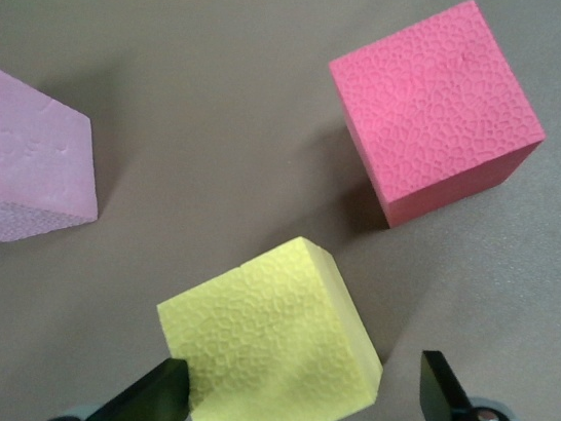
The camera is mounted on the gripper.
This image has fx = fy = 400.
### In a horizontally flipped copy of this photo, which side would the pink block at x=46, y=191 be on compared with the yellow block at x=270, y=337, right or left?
right

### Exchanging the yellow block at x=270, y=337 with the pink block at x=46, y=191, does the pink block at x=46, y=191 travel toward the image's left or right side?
right

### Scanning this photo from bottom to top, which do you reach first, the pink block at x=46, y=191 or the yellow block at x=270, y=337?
the yellow block

